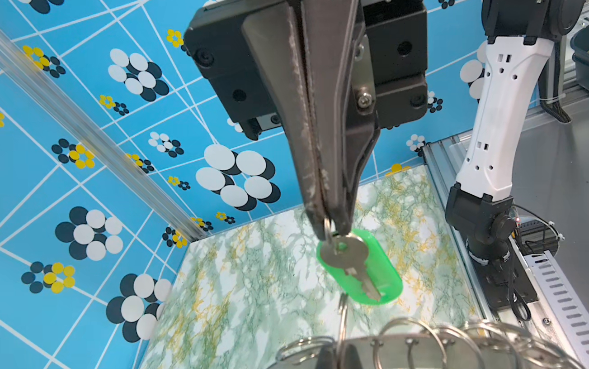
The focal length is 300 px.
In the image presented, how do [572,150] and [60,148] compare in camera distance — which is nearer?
[572,150]

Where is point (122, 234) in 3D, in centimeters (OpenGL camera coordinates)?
(-41.2, -11.5, -80.0)

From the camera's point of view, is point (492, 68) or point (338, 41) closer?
point (338, 41)

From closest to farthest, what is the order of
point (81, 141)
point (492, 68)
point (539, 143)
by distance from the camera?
point (492, 68) → point (539, 143) → point (81, 141)

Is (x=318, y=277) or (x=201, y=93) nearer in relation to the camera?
(x=318, y=277)

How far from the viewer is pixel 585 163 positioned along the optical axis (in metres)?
0.509

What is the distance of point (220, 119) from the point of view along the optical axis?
763 millimetres

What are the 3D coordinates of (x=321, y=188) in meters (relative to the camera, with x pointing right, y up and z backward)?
(0.009, -0.001, -0.089)

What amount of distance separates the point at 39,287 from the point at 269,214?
516 millimetres

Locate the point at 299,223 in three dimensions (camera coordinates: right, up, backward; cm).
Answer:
(2.1, -9.3, -77.9)

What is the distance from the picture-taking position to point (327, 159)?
9.0cm

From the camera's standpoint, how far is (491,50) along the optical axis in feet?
1.180

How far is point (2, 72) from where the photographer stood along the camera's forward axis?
0.681 metres

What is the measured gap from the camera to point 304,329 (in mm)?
571

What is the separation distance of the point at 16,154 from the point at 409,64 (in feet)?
2.557

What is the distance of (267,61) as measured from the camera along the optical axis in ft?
0.361

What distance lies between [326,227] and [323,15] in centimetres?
7.1

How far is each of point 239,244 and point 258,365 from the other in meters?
0.320

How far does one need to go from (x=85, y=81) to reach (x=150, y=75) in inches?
5.61

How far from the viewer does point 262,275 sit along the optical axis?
71.6 cm

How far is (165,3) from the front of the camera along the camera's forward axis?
2.032ft

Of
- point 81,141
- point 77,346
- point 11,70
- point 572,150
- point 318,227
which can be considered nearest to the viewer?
point 318,227

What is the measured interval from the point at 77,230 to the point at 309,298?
514mm
